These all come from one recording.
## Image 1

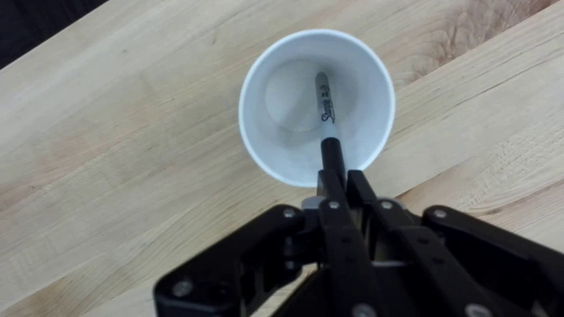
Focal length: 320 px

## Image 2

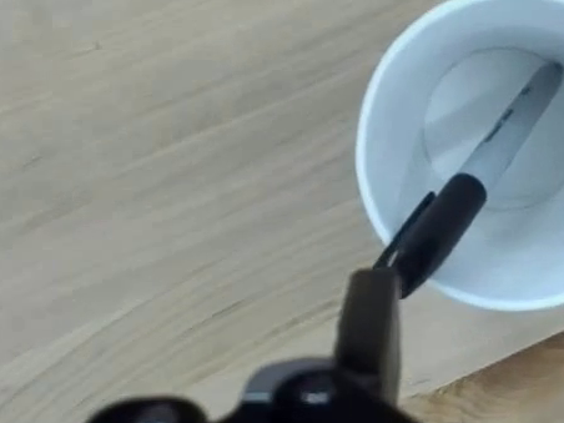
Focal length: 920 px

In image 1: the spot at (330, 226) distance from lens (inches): 4.1
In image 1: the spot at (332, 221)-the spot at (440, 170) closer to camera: spot at (332, 221)
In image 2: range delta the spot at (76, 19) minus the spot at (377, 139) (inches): 4.4
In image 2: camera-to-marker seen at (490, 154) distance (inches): 10.9
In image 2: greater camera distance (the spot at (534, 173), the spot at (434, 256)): spot at (534, 173)
